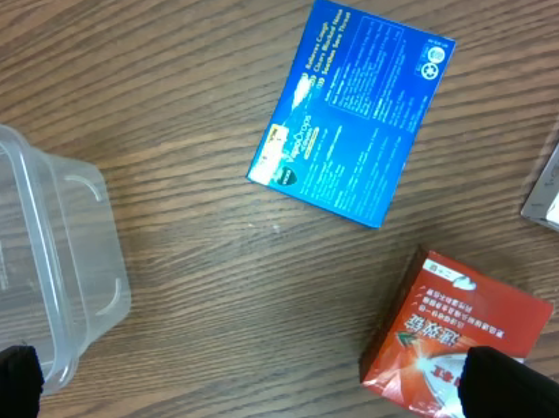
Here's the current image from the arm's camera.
Input: Estimate the actual length of the blue box at <367, 68>.
Output: 11.0 centimeters.
Input: What width must the gripper clear to close on the blue box at <367, 68>?
Output: 7.8 centimeters.
